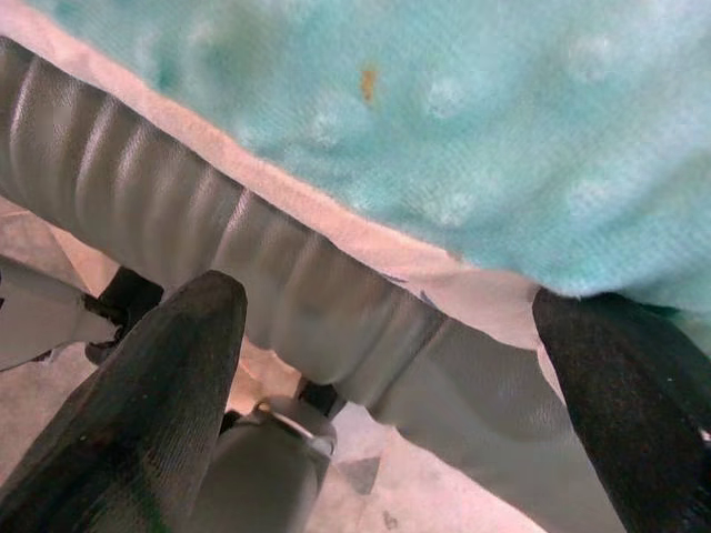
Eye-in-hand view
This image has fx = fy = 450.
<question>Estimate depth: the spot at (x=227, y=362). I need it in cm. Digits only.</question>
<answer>8.7</answer>
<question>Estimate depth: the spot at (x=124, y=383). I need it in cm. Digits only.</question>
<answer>6.2</answer>
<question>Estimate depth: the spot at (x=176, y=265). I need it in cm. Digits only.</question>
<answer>20.2</answer>
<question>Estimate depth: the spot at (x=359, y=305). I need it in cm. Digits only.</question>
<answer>18.2</answer>
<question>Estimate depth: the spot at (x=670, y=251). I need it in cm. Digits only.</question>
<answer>6.9</answer>
